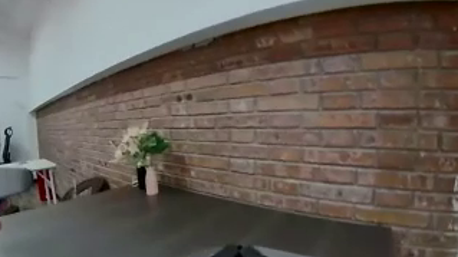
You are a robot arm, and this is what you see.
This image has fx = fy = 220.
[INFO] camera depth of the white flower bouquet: 0.89 m
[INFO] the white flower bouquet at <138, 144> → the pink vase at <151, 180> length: 0.19 m
